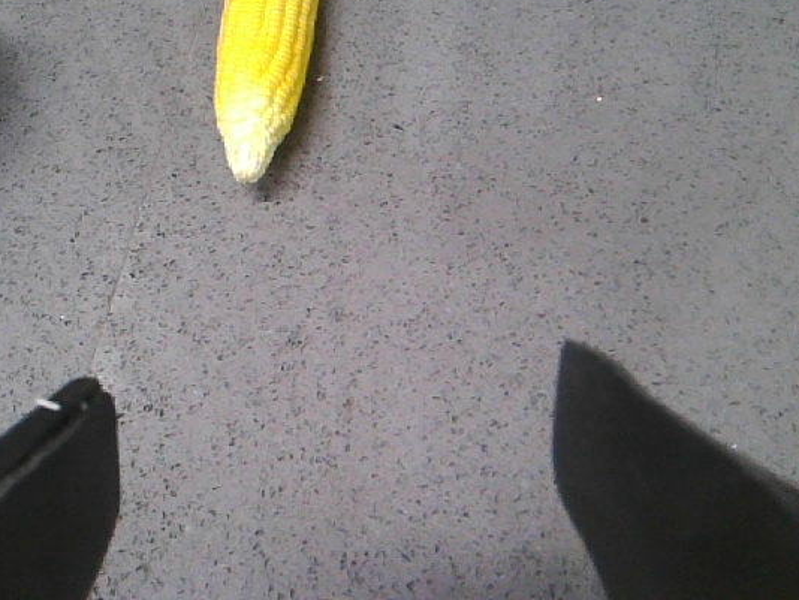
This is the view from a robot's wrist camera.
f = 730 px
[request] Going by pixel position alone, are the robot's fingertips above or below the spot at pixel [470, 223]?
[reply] Below
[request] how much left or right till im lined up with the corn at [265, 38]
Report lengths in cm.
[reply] Left 3.5 centimeters
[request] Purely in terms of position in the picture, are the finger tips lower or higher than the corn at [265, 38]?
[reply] Lower
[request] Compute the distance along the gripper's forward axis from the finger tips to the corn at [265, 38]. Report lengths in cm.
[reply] Around 27.7 centimeters
